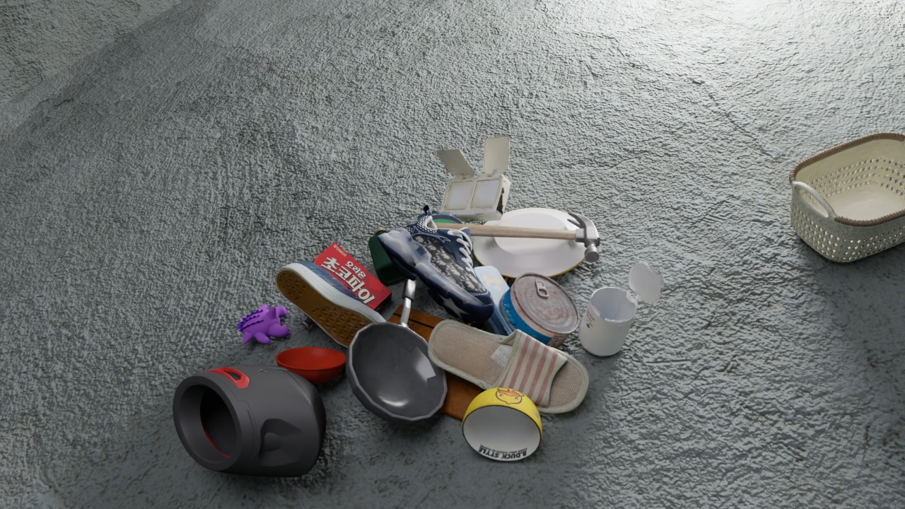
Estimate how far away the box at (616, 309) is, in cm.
104.1
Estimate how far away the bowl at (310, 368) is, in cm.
112.9
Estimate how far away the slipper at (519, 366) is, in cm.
101.6
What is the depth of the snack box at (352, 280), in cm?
122.4
